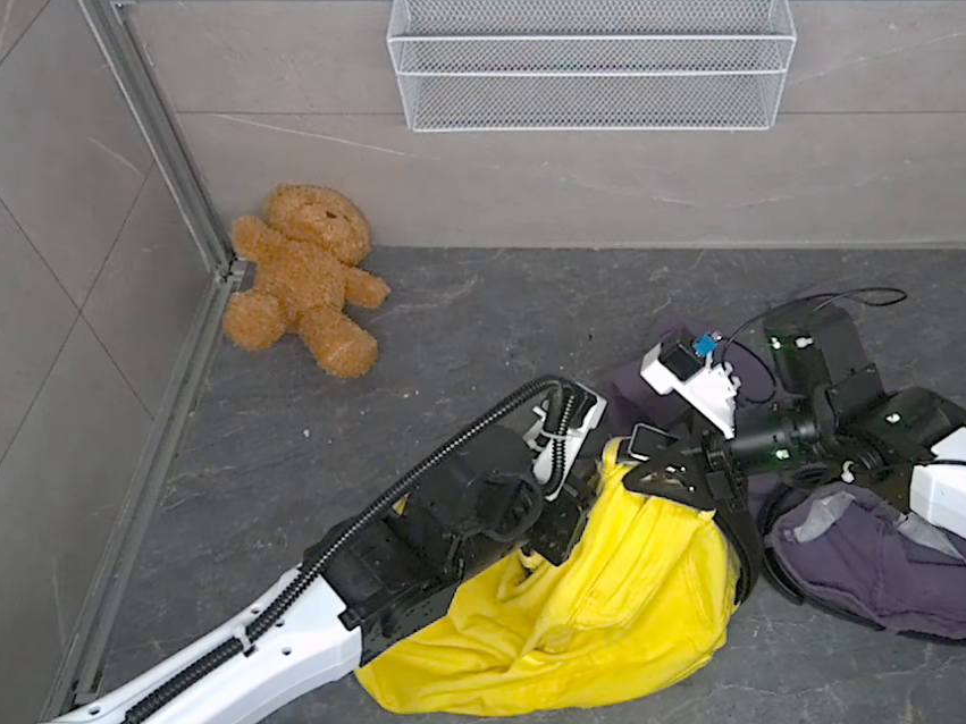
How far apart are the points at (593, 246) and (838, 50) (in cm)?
43.2
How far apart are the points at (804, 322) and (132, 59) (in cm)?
85.0
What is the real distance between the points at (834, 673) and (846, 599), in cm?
7.5
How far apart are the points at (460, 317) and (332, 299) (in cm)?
17.4
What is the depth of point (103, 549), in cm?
98.9
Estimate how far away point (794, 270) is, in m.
1.22
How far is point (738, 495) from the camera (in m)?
0.67
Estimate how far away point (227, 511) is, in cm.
96.7
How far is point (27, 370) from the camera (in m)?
0.85
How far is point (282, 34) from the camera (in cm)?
100.0
